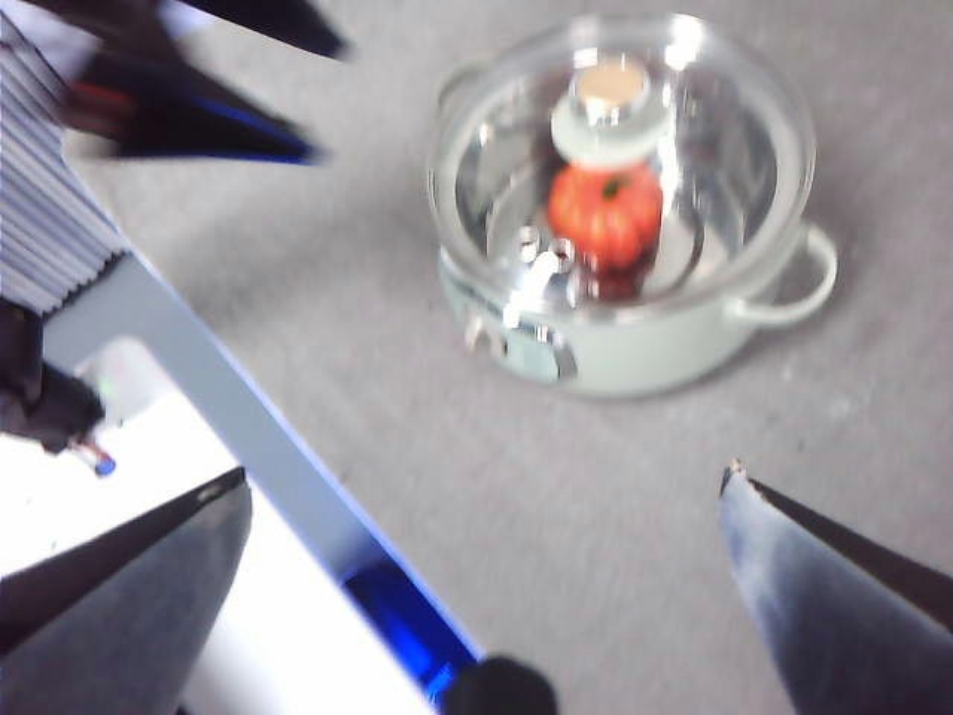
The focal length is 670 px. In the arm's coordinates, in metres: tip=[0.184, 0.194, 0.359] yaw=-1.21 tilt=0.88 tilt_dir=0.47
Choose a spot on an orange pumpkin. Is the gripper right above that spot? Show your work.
Orange pumpkin: at (605, 212)
Going straight down, the gripper lands at: (551, 651)
Error right in the image ≈ 0.050 m
Error up in the image ≈ 0.255 m
Image right, in the arm's axes = (cos(yaw), sin(yaw)) = (cos(-1.21), sin(-1.21)) = (0.353, -0.936)
Image up, in the arm's axes = (-sin(yaw), cos(yaw)) = (0.936, 0.353)
Move = error right · image right + error up · image up = 0.050 · (0.353, -0.936) + 0.255 · (0.936, 0.353) = (0.256, 0.043) m
Goal = tip + move = (0.184, 0.194) + (0.256, 0.043) = (0.440, 0.237) m
Length of the move = √(0.256² + 0.043²) = 0.260 m
Lined up (within 0.02 m)? 0.260 ≥ 0.02, so no
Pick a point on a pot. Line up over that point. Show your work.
Pot: at (642, 341)
Going straight down, the gripper lands at: (551, 651)
Error right in the image ≈ 0.065 m
Error up in the image ≈ 0.159 m
Image right, in the arm's axes = (cos(yaw), sin(yaw)) = (cos(-1.21), sin(-1.21)) = (0.353, -0.936)
Image up, in the arm's axes = (-sin(yaw), cos(yaw)) = (0.936, 0.353)
Move = error right · image right + error up · image up = 0.065 · (0.353, -0.936) + 0.159 · (0.936, 0.353) = (0.172, -0.005) m
Goal = tip + move = (0.184, 0.194) + (0.172, -0.005) = (0.356, 0.189) m
Length of the move = √(0.172² + (-0.005)²) = 0.172 m
Lined up before the move (within 0.02 m)? 0.172 ≥ 0.02, so no
